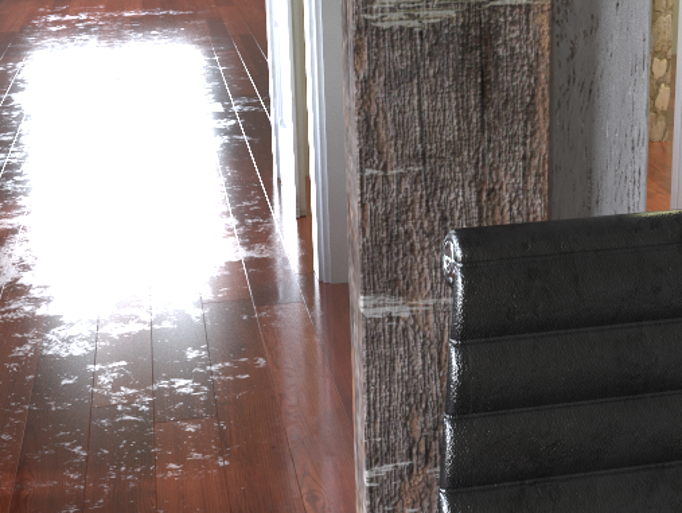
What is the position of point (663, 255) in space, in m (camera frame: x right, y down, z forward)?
(0.22, 0.00, 0.80)

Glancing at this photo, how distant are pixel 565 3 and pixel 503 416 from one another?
440 mm

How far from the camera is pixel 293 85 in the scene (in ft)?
13.1

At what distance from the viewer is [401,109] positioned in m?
1.04

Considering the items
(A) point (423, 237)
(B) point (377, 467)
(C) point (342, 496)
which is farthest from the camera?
(C) point (342, 496)

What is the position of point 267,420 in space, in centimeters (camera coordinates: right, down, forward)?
(-17, 37, 276)

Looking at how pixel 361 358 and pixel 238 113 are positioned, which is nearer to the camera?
pixel 361 358

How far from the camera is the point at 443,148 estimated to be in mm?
1059

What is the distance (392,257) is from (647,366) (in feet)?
1.07

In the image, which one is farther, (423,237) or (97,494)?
(97,494)

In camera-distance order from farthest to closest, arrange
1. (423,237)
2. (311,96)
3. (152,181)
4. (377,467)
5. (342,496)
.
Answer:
(152,181) > (311,96) > (342,496) > (377,467) > (423,237)

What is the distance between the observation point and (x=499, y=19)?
103 centimetres

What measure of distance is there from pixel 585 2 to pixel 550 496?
478 millimetres

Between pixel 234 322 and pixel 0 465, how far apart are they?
853 millimetres

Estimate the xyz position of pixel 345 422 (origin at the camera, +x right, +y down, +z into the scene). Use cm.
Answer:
(1, 37, 273)

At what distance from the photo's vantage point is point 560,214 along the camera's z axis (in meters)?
1.14

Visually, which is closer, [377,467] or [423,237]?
[423,237]

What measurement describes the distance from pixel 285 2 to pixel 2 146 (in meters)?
1.89

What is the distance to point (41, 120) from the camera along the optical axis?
5690mm

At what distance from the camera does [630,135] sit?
1.13 m

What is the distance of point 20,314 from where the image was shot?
134 inches

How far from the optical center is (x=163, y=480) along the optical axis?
8.30 ft

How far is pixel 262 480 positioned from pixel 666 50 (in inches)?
121
